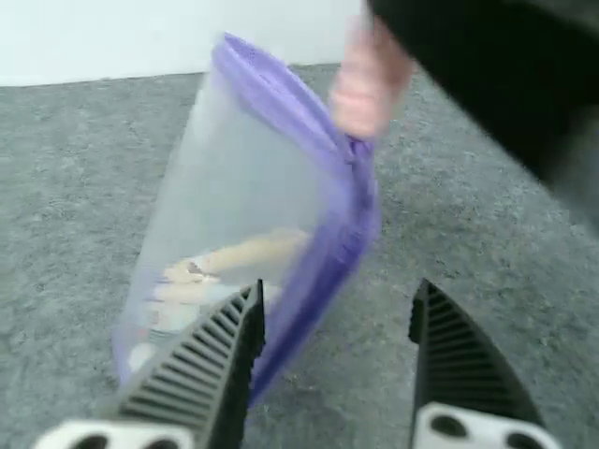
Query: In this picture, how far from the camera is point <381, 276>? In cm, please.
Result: 36.0
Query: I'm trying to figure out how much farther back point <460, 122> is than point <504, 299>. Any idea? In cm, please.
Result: 13.3
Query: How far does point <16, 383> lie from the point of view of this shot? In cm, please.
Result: 27.5
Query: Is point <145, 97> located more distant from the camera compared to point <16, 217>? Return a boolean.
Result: true
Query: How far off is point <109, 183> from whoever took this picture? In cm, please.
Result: 37.6
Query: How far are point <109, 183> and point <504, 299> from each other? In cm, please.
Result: 35.8
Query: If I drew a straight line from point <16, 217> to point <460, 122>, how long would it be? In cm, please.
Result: 46.0
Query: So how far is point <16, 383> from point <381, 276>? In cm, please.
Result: 27.5
